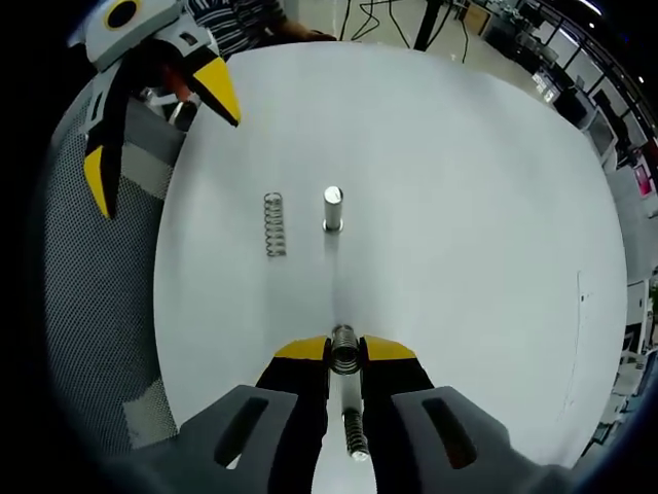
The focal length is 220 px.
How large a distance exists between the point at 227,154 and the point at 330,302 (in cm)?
18.0

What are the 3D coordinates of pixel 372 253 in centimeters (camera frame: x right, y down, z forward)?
(2.9, 0.7, 17.4)

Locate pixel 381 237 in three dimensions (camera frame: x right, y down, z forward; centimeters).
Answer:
(3.7, -0.7, 17.8)

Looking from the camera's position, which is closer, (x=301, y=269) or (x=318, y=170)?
(x=301, y=269)

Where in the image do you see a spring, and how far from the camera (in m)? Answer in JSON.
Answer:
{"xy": [346, 349], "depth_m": 0.118}

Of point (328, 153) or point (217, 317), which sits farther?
point (328, 153)

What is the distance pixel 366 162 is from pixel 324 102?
10.1 centimetres

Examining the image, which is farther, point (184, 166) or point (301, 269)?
point (184, 166)

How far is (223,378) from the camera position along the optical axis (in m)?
0.142

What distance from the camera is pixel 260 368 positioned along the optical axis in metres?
0.147

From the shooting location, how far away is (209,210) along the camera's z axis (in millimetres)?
179

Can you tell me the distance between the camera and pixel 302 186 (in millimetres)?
187

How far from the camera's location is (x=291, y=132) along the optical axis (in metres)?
0.203

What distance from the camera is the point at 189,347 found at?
0.482ft

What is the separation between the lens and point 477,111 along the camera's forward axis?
233 mm

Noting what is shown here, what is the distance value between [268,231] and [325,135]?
4.46 inches

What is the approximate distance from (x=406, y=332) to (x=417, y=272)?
51mm

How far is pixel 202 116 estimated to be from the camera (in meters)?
0.212
